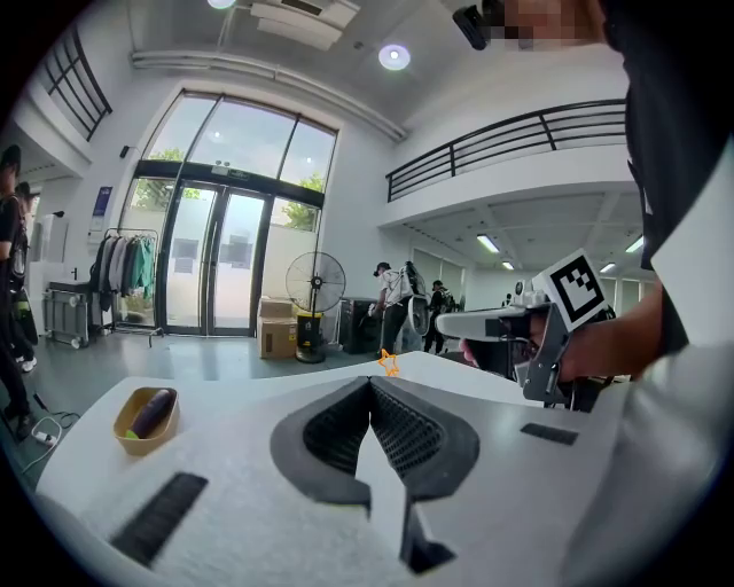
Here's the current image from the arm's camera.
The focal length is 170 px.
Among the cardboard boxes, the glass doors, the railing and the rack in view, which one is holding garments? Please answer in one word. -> Rack
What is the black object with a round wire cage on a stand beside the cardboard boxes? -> It is a large standing electric fan.
Depth to the star near 387,364, please. Roughly is fine. -> About 0.7 m from the camera.
Between the surface at 307,151 and the star near 387,364, what's the distance? Roughly is fine. -> My estimate is 4.1 m.
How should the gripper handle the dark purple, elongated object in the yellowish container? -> The gripper should close gently around its middle and lift it straight up, clear of the container's sides.
